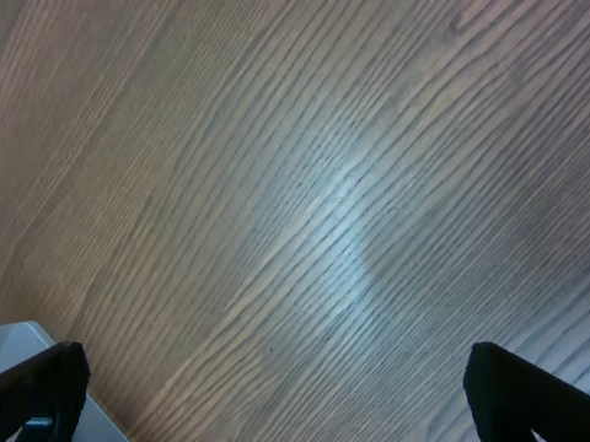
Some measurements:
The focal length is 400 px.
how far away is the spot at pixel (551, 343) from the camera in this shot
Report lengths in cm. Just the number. 26.2
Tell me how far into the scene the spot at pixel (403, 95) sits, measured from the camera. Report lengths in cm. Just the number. 28.5
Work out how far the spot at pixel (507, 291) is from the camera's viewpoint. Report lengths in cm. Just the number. 26.8
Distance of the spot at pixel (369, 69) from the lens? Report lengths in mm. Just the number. 291
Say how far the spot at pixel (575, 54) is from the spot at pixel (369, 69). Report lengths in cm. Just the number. 12.5
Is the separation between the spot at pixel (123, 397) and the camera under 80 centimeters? yep
